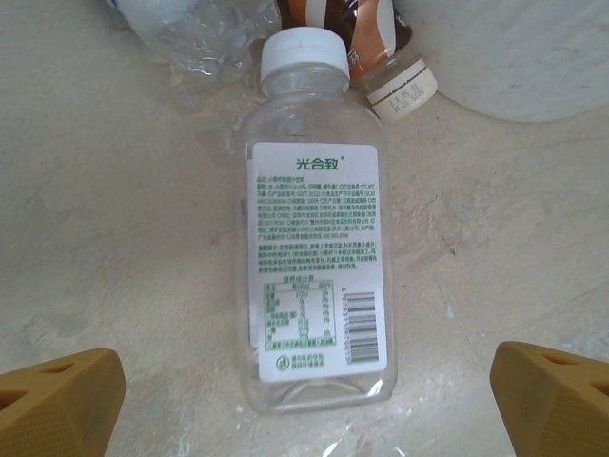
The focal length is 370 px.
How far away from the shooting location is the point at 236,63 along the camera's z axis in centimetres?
17.4

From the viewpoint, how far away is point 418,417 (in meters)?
0.19

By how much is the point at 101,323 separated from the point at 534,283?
23.3 cm

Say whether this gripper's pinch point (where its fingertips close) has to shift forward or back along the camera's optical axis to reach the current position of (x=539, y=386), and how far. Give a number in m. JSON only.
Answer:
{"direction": "back", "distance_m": 0.020}

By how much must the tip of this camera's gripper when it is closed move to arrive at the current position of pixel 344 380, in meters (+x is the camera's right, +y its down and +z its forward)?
(0.017, 0.026, 0.052)

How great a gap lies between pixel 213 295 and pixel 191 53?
112mm

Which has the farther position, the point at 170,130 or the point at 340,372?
the point at 170,130

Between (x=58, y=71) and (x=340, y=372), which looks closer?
(x=340, y=372)

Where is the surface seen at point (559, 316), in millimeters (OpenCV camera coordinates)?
(154, 54, 217)

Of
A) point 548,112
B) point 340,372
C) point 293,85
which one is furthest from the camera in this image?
point 548,112

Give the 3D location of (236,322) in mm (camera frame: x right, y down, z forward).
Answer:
(-31, 46, 179)

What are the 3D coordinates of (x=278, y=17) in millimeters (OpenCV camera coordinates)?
(-10, -91, 161)

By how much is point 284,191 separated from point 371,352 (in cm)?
7.2

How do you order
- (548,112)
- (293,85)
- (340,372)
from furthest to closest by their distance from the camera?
(548,112) → (293,85) → (340,372)

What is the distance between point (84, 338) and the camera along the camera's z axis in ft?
0.54

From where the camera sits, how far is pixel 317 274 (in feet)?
0.48

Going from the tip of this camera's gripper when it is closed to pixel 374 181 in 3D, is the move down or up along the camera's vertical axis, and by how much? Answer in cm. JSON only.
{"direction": "up", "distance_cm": 5.3}

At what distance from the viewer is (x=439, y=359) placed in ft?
0.65

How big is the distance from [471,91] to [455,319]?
12.4 cm

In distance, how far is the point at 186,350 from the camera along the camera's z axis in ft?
0.57

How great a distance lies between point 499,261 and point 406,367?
0.08 meters

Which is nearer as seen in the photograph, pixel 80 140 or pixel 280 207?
pixel 280 207

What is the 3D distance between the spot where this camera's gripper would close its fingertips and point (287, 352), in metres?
0.05

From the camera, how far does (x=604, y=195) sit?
0.760ft

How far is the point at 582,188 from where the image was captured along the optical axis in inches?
8.99

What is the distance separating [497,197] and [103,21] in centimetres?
22.9

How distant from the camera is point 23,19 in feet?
0.56
